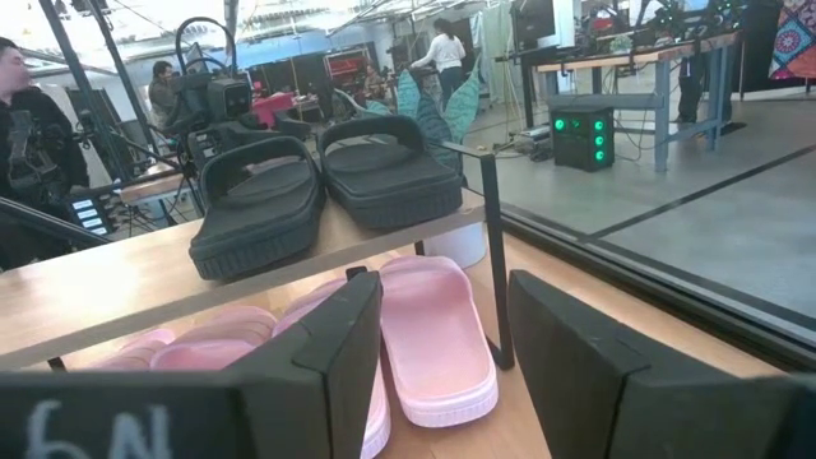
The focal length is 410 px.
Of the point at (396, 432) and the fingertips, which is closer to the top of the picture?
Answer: the fingertips
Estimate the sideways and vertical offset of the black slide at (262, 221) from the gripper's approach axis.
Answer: left: 95 mm, then down: 24 mm
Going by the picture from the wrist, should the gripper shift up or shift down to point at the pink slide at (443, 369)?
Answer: down
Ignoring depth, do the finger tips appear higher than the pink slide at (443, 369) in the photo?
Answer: yes
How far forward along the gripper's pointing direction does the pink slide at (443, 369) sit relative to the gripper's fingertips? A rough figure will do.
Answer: 161 mm
